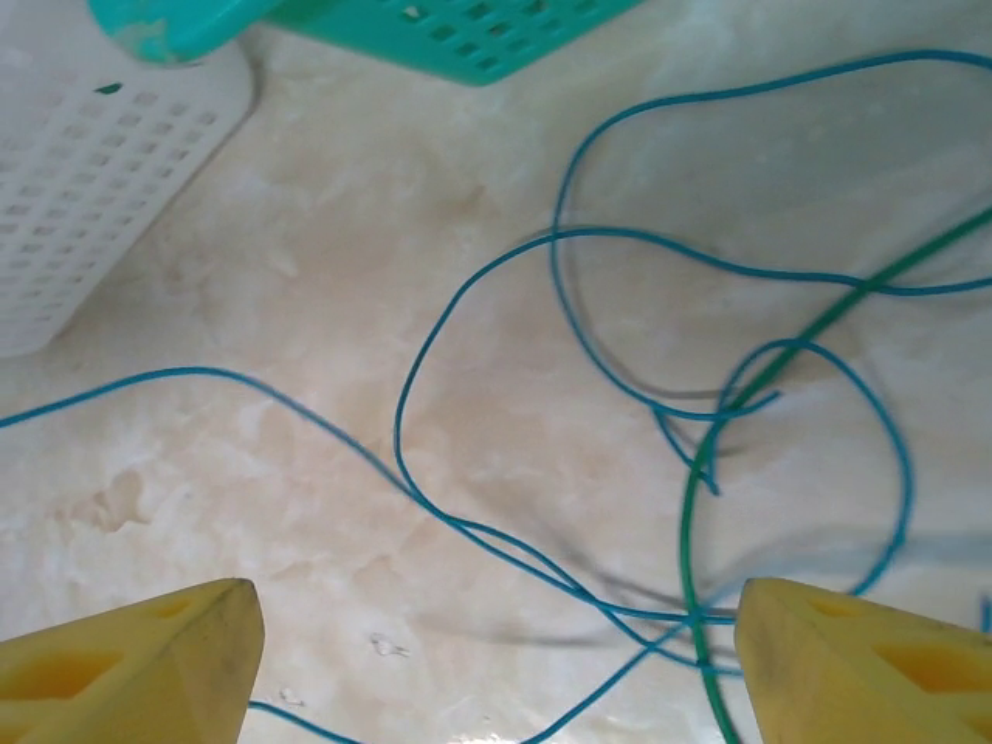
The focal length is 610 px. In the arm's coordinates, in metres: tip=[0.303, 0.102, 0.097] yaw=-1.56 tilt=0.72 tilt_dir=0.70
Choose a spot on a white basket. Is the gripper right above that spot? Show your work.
White basket: pixel (93, 171)
Going straight down, the gripper lands at: (649, 529)
Error right in the picture ≈ -0.187 m
Error up in the picture ≈ 0.123 m
Picture right, in the arm's axes = (cos(yaw), sin(yaw)) = (cos(-1.56), sin(-1.56)) = (0.011, -1.000)
Picture up, in the arm's axes = (-sin(yaw), cos(yaw)) = (1.000, 0.011)
Move = error right * picture right + error up * picture up = -0.187 * (0.011, -1.000) + 0.123 * (1.000, 0.011) = (0.121, 0.188) m
Target = tip + move = (0.303, 0.102) + (0.121, 0.188) = (0.424, 0.290) m
Distance to move = sqrt(0.121^2 + 0.188^2) = 0.224 m
Lined up (within 0.02 m)? 0.224 >= 0.02, so no
